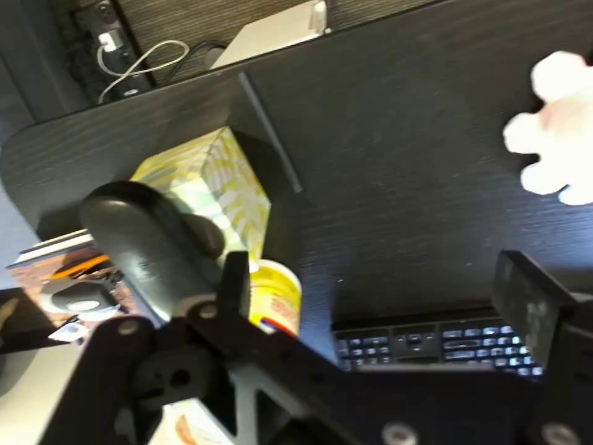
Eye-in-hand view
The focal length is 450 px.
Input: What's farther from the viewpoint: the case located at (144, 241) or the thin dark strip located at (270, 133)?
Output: thin dark strip
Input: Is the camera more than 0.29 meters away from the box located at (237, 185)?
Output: Yes.
